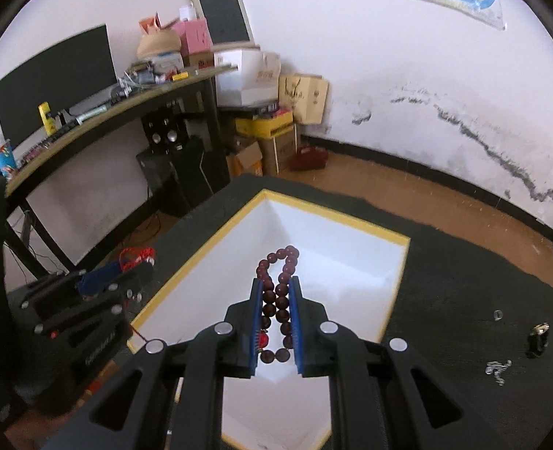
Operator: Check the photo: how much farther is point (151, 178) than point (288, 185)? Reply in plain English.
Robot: I'd say 50.3cm.
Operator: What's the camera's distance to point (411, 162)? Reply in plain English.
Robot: Its depth is about 130.6cm.
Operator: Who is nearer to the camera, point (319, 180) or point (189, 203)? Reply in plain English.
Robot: Point (189, 203) is closest.
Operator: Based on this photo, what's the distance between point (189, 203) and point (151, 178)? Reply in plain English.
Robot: About 28.8cm apart.
